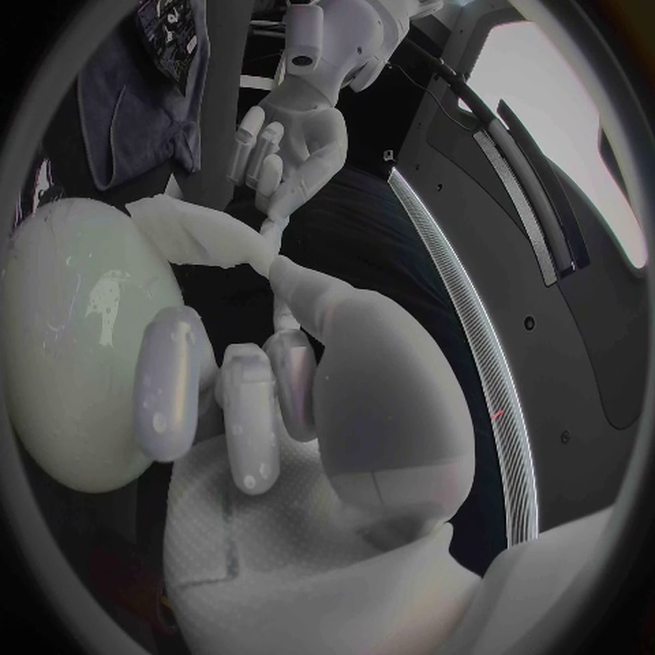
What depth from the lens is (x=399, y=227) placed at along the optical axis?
1.608m

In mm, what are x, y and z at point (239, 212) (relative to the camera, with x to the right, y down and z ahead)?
(-531, -585, 1014)

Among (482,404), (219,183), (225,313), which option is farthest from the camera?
(482,404)

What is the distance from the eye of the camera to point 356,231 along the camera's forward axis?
131.2 centimetres

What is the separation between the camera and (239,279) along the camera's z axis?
760mm

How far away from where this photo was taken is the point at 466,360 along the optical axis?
1.118 meters

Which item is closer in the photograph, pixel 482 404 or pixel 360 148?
pixel 482 404

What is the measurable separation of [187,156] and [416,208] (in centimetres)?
214.9

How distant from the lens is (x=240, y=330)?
0.672 metres

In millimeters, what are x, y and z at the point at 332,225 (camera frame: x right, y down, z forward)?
(66, -575, 1231)

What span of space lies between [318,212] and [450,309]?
124.2 centimetres

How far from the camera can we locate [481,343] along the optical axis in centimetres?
107.4

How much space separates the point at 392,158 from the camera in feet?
6.645

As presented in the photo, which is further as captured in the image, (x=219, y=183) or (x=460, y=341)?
(x=460, y=341)

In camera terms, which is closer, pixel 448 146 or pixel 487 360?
pixel 487 360

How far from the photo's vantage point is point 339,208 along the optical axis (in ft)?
4.534

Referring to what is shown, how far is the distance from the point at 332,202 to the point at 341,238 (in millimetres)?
385

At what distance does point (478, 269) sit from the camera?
112.5 cm

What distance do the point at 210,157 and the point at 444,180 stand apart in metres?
2.004

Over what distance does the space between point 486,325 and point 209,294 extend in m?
1.728

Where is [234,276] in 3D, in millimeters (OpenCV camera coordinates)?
(-400, -182, 758)

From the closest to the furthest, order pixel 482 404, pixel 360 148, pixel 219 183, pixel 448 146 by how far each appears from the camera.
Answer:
1. pixel 219 183
2. pixel 482 404
3. pixel 448 146
4. pixel 360 148

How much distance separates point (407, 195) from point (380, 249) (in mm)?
1138
